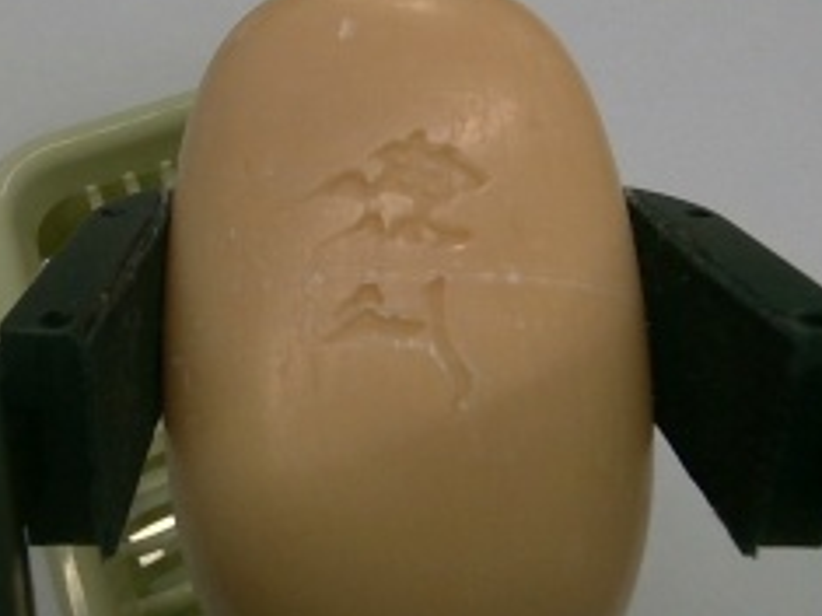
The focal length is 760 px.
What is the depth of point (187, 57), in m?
0.222
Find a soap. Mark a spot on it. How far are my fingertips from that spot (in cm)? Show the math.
Where the fingertips would meet: pixel (379, 250), depth: about 11.4 cm
Soap: pixel (411, 355), depth: about 7.3 cm
Forward = object depth - fingertip depth = 7.3 - 11.4 = -4.1 cm
Right of the fingertips: about 0.0 cm
Down from the fingertips: about 0.7 cm
Distance = sqrt(forward^2 + right^2 + down^2) = sqrt((-4.1)^2 + 0.0^2 + 0.7^2) = 4.2 cm
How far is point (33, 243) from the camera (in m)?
0.164
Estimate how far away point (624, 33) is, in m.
0.234
